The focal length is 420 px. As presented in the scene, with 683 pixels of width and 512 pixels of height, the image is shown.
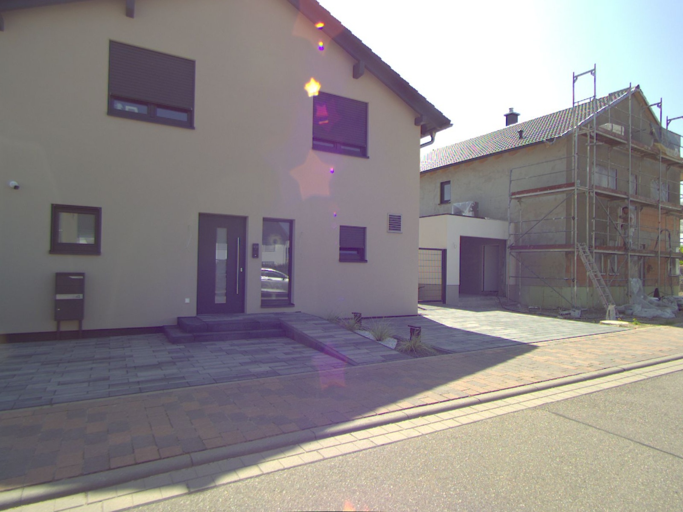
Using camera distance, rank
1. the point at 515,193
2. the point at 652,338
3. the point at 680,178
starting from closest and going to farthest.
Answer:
the point at 652,338 → the point at 515,193 → the point at 680,178

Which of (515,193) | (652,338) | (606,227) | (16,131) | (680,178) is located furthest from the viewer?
(680,178)

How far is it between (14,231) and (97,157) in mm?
1874

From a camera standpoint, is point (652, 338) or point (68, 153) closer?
point (68, 153)

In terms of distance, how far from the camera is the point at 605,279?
49.4 feet

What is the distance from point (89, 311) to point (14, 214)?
2.03 metres

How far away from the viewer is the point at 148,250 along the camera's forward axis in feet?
27.3

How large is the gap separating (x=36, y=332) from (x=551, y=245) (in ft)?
48.9

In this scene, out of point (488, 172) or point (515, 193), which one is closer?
point (515, 193)

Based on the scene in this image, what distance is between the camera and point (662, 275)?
20.2m

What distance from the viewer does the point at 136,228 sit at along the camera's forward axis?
824cm

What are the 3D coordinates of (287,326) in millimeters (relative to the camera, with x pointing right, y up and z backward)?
(-1015, -1274, -7908)

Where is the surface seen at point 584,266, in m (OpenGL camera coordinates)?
(8.01, -0.34, -13.96)

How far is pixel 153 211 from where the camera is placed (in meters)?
8.37

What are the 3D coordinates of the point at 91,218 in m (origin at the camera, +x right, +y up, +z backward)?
(-4.80, 0.69, -8.04)

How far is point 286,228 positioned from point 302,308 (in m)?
1.86

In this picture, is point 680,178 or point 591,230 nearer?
point 591,230

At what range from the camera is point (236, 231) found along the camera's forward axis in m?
9.33

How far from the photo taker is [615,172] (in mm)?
17720

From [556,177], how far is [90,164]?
15.0 m

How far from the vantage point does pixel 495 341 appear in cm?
745

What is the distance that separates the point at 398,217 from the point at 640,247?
11626mm

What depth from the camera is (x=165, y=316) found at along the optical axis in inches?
333
